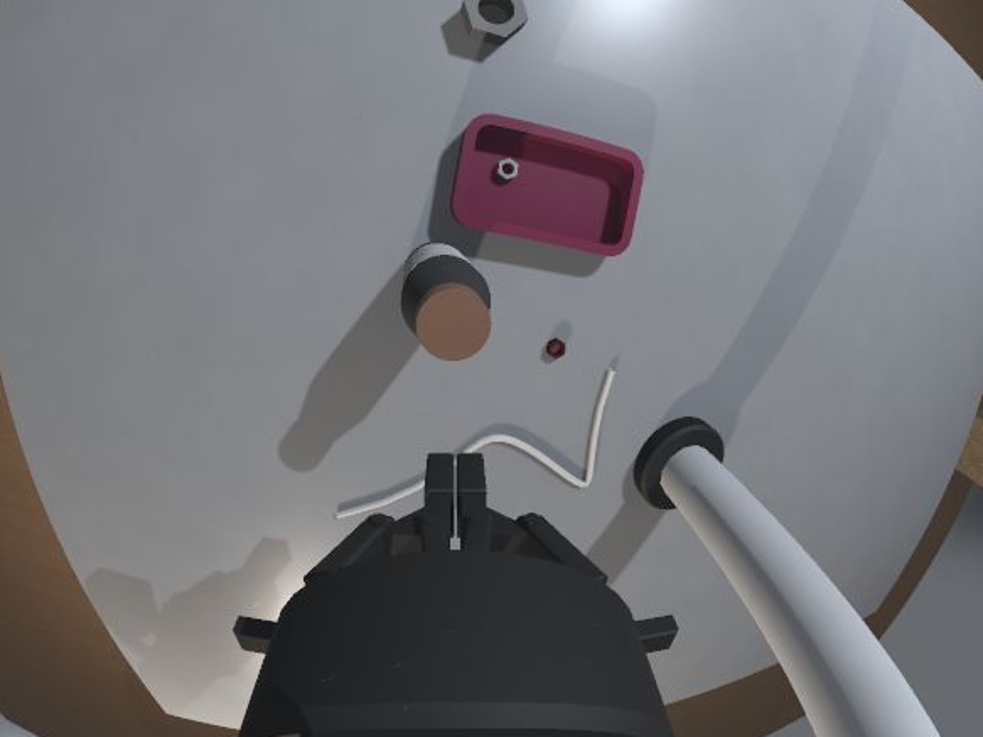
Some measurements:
Q: From the wrist camera's point of view, how high or low is the nut at pixel (x=499, y=169) relative to the gripper's aim, in centimetres?
A: 11.6 up
Q: What's the move from fingertips to the bottle, per gripper axis, in centimetres?
A: 0.2 to the left, 5.5 up, 3.6 forward
Q: How far to go forward till I'm level with the nut at pixel (x=499, y=169), in centimetres? Digits only.
A: 16.8
Q: In the image from the wrist camera, what shift lines the gripper up on the tray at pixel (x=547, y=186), in centimetres?
A: 6.3 to the right, 10.6 up
Q: Pixel (x=186, y=221) — how much sideways and how much up or down to line up, in centimetres?
A: 19.3 to the left, 9.2 up
